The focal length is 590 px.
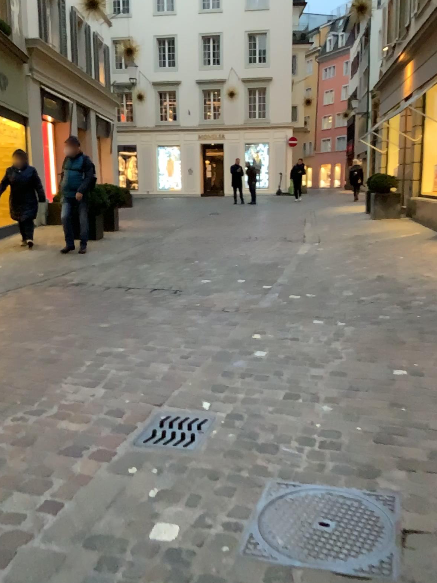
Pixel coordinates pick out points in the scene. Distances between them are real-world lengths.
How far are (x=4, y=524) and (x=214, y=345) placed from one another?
214 centimetres

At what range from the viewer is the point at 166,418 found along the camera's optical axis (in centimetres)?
297

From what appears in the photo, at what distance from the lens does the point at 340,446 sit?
8.64 ft

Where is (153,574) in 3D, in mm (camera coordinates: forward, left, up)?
(1834, 201, -868)

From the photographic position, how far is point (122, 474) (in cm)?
245

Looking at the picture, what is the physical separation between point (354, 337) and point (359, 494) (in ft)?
6.82

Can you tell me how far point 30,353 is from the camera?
393 cm

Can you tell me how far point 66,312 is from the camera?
4.95 meters

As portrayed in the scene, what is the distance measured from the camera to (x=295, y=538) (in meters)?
1.99

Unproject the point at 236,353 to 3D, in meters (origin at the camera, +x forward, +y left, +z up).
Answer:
(3.90, -0.12, -0.41)

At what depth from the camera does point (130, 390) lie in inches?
130

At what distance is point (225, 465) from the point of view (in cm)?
250

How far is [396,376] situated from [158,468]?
1.63 metres

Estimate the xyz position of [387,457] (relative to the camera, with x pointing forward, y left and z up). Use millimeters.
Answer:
(2517, -712, -699)

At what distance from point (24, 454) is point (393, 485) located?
1542mm

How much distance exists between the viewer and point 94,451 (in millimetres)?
2624
